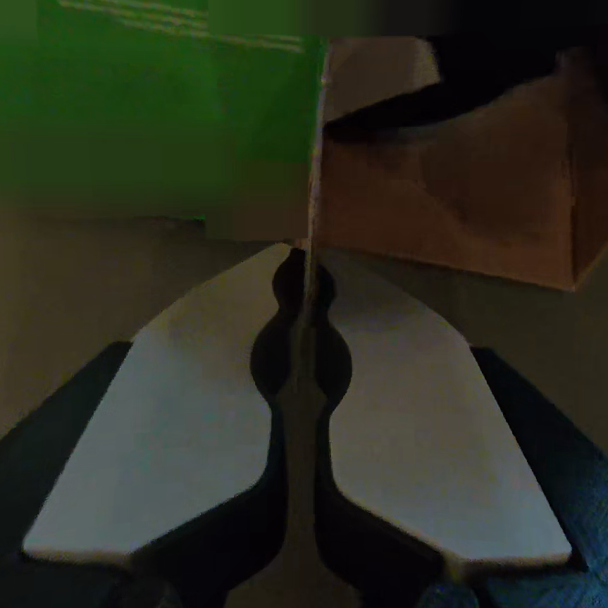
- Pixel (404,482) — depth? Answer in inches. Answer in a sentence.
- Along the camera's viewing axis, pixel (404,482) is 2.8 inches out.
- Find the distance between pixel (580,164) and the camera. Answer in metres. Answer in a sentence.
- Pixel (580,164) sits 0.204 metres from the camera.
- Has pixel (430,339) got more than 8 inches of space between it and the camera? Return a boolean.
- false
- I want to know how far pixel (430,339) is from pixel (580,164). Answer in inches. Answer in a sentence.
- distance from pixel (430,339) to pixel (580,164) is roughly 5.7 inches
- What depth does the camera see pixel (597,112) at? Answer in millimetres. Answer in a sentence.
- Seen from the camera, pixel (597,112) lies at a depth of 200 millimetres.
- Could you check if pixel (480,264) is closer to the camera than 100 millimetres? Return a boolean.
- false
